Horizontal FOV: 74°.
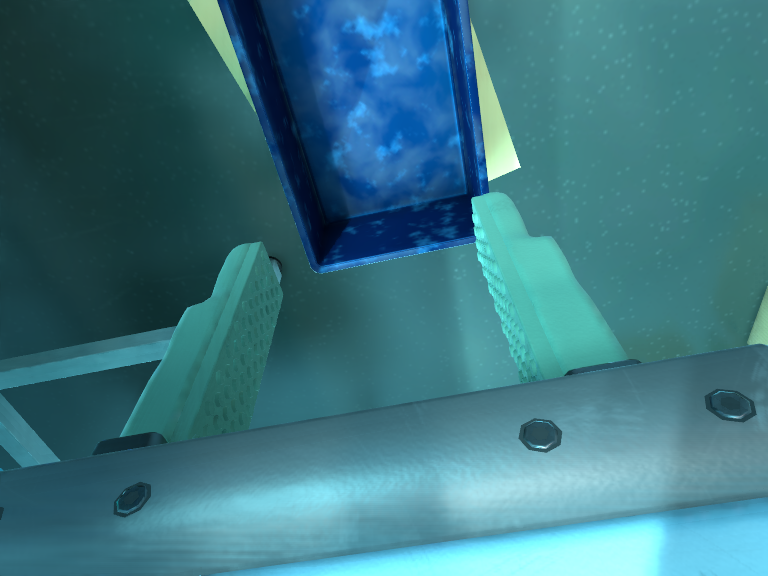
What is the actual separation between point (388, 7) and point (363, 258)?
0.834 feet

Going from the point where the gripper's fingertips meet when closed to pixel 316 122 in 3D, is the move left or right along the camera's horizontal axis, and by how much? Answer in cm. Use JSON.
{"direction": "left", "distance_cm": 7.2}

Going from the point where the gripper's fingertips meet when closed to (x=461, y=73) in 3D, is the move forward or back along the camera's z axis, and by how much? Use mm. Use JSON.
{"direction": "forward", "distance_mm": 326}

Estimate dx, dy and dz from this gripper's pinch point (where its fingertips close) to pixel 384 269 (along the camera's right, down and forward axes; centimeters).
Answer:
(0.5, -2.6, 88.5)

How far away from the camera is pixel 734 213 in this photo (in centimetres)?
98.2

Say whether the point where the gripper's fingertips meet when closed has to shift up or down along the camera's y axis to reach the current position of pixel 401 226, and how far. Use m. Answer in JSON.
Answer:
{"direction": "up", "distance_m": 0.059}

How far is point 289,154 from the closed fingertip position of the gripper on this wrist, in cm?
40.0

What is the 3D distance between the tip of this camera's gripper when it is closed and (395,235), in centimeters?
42.7

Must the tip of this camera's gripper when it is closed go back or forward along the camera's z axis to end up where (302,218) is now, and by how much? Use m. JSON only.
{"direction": "forward", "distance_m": 0.371}

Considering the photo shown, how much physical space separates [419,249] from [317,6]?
0.868 ft

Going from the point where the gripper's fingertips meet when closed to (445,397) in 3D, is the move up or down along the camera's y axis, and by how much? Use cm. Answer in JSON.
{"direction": "down", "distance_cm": 2.6}

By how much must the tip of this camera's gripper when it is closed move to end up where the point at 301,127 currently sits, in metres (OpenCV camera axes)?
(-0.090, -0.169, 0.423)

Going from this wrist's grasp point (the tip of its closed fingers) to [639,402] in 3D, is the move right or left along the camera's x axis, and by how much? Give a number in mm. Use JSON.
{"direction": "right", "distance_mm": 33}

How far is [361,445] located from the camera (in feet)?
0.21

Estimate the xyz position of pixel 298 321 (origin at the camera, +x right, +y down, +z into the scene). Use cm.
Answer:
(-18.6, 7.3, 110.6)

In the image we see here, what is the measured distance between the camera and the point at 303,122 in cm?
57.3

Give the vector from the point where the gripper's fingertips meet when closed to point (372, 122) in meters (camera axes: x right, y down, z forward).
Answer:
(-0.009, -0.175, 0.422)

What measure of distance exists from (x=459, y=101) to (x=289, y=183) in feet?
0.66

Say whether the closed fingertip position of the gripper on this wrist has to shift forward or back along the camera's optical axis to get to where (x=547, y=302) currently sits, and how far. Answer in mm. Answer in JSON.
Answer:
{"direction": "back", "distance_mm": 56}

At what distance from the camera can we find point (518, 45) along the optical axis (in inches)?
31.96
